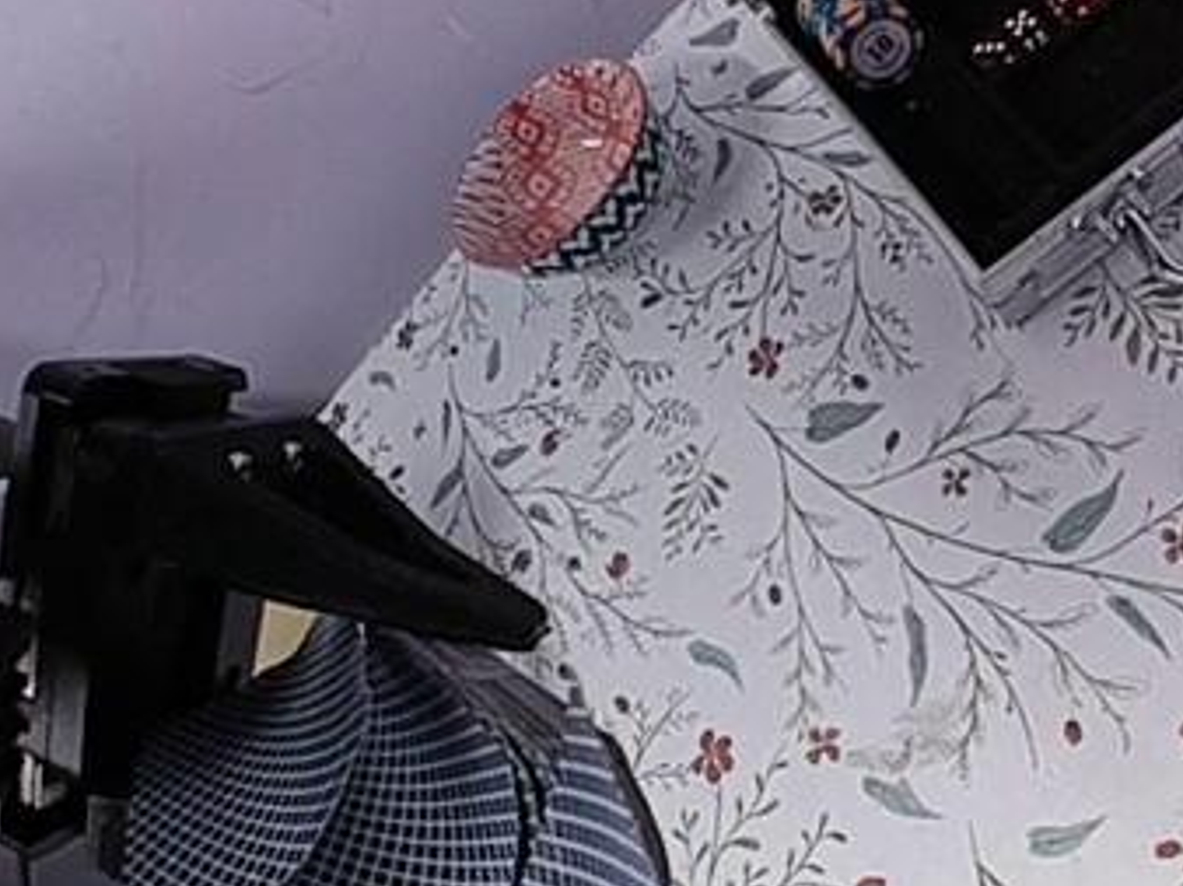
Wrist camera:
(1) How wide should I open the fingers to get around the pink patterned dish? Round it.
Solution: Roughly 11 centimeters.
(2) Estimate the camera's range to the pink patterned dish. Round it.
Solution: Roughly 56 centimeters.
